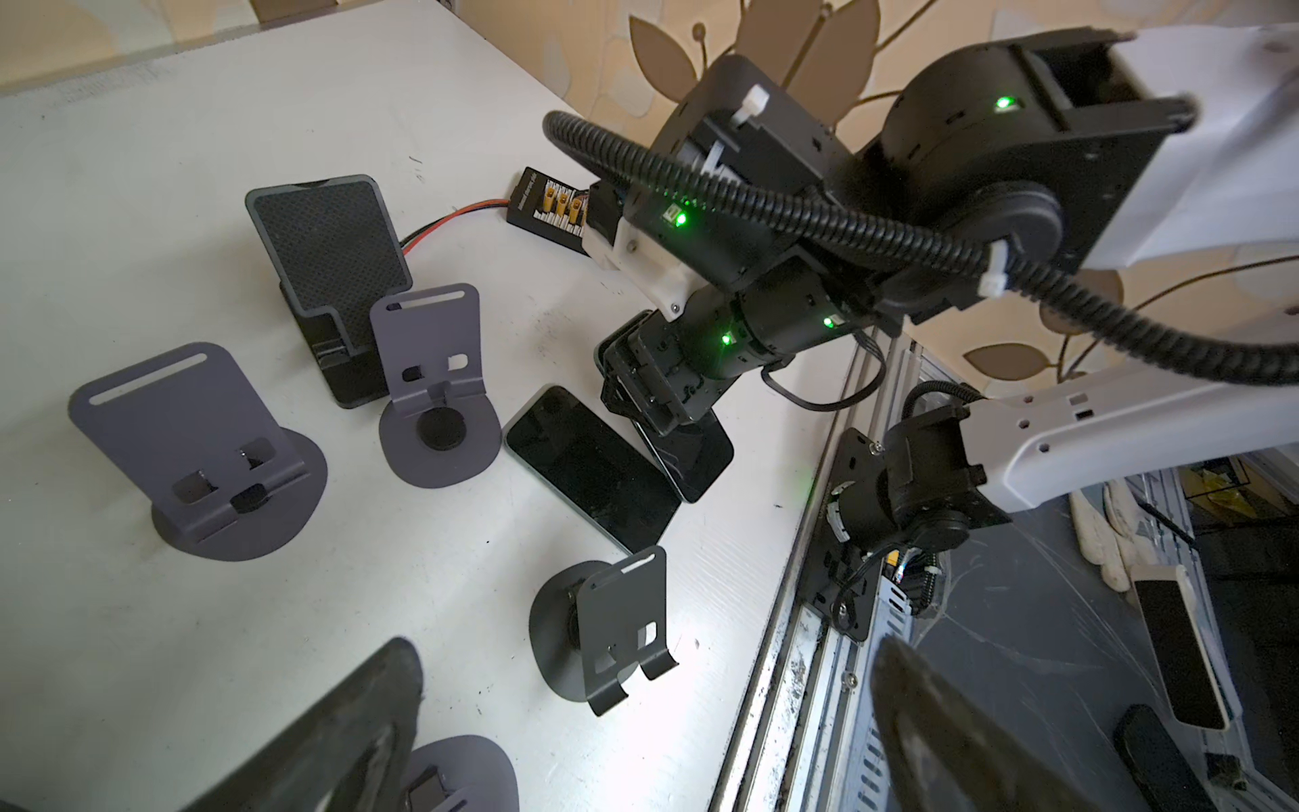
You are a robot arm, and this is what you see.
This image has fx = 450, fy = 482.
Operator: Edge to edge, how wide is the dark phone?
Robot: ~7.0 cm
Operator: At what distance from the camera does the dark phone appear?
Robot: ~37.4 cm
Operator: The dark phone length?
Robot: ~14.7 cm
